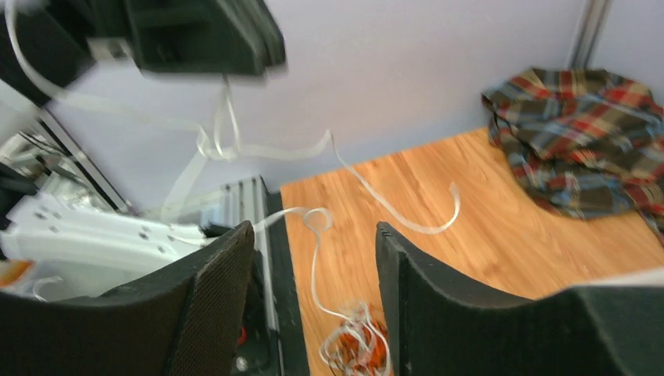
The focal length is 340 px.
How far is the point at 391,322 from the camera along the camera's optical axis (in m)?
0.110

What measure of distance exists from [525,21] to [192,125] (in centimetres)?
67.5

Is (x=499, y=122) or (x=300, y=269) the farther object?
(x=499, y=122)

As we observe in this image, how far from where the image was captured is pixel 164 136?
0.644 metres

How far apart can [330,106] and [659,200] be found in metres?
0.547

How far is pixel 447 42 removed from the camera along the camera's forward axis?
641 millimetres

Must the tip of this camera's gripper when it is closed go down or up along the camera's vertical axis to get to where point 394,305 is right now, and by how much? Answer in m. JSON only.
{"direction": "down", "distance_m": 0.018}

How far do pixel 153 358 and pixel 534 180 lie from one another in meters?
0.623

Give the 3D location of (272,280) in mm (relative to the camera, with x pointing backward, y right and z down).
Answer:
(-553, -93, 156)

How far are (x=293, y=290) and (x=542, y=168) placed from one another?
18.59 inches

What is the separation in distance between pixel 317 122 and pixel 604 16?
0.589 meters

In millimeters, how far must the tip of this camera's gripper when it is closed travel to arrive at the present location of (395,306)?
55

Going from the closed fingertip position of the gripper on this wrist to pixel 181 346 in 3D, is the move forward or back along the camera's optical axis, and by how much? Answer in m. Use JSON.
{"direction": "back", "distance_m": 0.075}

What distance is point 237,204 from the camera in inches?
27.23

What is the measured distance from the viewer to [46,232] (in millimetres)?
351

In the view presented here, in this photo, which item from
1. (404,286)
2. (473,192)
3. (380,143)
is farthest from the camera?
(380,143)

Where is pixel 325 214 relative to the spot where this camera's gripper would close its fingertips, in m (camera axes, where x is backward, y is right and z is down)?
(-0.478, -0.001, 0.033)

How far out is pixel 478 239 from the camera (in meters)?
0.523

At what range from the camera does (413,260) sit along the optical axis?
0.098 meters

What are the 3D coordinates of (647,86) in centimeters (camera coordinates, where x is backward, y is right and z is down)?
(-60.5, 57.6, -18.0)

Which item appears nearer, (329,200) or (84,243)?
(84,243)

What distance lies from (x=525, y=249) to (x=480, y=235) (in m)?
0.065

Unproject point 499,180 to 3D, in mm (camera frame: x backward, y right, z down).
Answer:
(-606, 308, -10)

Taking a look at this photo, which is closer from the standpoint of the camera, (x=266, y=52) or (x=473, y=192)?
(x=266, y=52)

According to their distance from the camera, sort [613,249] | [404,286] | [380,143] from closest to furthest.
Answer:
[404,286] < [613,249] < [380,143]

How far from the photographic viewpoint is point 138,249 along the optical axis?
1.247 feet

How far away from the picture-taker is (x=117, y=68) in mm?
552
